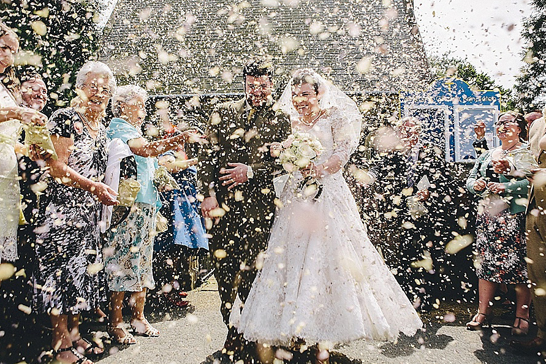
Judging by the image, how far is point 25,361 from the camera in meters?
3.01

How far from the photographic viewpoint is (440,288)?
4905 millimetres

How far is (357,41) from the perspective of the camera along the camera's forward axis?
11.0m

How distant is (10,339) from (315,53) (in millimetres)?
9065

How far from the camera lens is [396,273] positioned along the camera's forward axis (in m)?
4.64

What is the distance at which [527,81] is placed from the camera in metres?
13.2

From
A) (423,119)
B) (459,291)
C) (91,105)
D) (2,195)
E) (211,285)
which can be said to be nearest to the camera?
(2,195)

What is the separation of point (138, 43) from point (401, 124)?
28.0 feet

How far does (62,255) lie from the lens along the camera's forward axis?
2.94m

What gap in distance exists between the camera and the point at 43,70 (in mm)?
5271

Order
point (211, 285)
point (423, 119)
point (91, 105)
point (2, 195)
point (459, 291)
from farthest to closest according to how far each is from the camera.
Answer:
point (423, 119) > point (211, 285) > point (459, 291) > point (91, 105) > point (2, 195)

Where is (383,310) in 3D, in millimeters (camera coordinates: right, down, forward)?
(723, 836, 2857)

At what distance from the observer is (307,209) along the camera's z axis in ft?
10.2

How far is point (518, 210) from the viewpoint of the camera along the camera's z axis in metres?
3.85

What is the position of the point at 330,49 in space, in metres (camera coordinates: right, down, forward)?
(1.41, -3.24, 10.80)

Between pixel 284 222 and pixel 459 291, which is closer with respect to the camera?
pixel 284 222

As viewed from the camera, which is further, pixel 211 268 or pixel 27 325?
pixel 211 268

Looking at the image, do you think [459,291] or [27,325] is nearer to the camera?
[27,325]

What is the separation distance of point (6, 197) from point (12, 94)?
79cm

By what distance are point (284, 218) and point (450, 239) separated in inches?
102

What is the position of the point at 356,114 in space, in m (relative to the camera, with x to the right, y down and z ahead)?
(0.67, -0.54, 3.51)

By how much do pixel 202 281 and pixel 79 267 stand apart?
3.26 m

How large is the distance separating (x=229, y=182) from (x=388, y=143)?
8.23 ft
